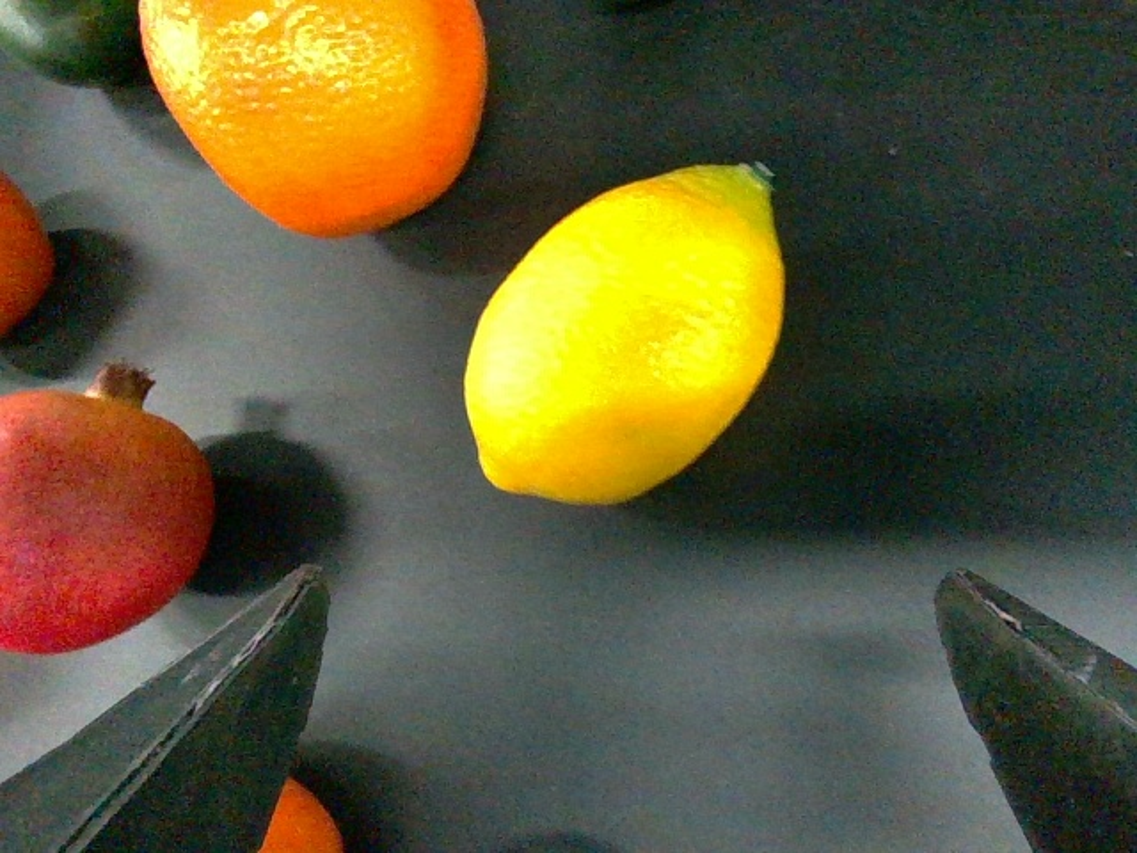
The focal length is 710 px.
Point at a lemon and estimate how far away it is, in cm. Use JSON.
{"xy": [626, 336], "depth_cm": 14.0}
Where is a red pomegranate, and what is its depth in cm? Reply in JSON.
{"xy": [96, 525], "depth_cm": 19.0}
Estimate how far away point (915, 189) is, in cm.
18.4
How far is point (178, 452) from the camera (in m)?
0.22
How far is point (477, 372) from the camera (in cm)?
16.1
